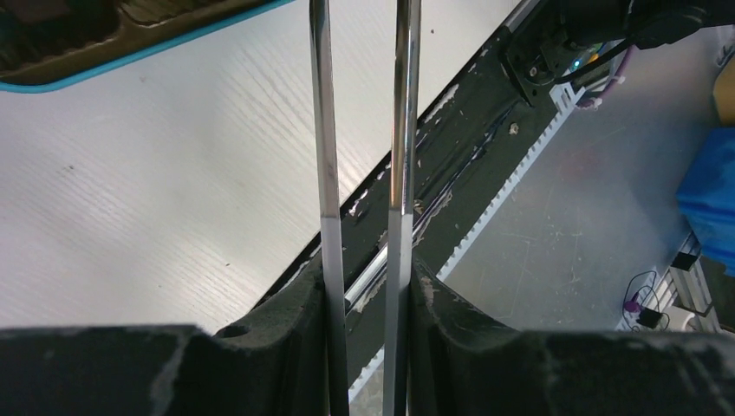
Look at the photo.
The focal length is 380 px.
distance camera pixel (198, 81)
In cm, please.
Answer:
23.1 centimeters
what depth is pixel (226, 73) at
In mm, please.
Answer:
238 millimeters
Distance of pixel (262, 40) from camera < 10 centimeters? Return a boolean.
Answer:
false
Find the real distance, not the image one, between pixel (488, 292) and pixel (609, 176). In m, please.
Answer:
0.229 meters
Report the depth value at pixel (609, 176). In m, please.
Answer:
0.468 meters
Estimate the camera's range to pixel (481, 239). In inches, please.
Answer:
14.9 inches
